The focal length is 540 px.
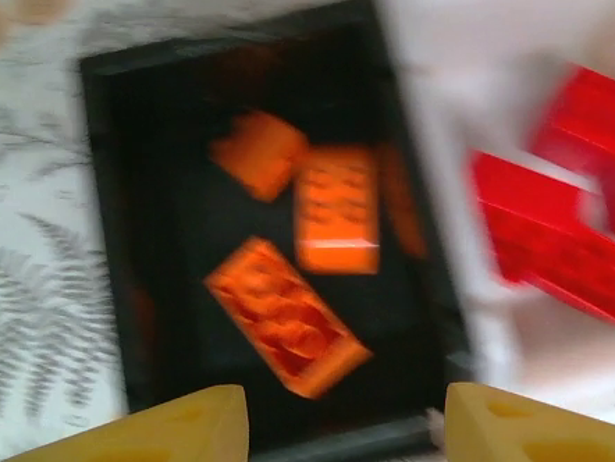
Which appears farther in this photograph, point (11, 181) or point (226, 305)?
point (11, 181)

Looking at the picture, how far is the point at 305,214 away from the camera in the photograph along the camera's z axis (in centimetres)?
24.7

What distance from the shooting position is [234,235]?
0.879 ft

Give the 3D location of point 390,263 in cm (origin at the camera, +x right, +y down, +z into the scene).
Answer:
(4.0, 1.6, 26.0)

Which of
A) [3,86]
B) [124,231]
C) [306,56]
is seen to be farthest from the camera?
[3,86]

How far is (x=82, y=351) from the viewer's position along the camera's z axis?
0.27 meters

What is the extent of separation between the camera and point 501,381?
0.593 feet

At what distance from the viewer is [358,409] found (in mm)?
246

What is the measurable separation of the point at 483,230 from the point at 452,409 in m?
0.15

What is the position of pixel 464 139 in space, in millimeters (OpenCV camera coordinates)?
(79, -46, 267)

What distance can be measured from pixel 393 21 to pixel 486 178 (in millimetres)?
69

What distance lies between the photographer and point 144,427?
3.02 inches

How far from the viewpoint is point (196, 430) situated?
76 mm

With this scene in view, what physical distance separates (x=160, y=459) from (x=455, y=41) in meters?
0.21

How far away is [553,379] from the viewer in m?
0.21

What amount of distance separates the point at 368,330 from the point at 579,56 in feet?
0.58

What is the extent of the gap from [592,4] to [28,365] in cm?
30.8

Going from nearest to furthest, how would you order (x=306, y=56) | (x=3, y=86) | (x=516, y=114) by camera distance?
1. (x=306, y=56)
2. (x=516, y=114)
3. (x=3, y=86)

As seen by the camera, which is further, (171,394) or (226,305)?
(226,305)

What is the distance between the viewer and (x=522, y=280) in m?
0.23

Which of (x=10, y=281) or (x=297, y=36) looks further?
(x=10, y=281)

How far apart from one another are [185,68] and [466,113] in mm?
141

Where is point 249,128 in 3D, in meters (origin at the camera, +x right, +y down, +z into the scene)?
(-0.026, -0.047, 0.250)
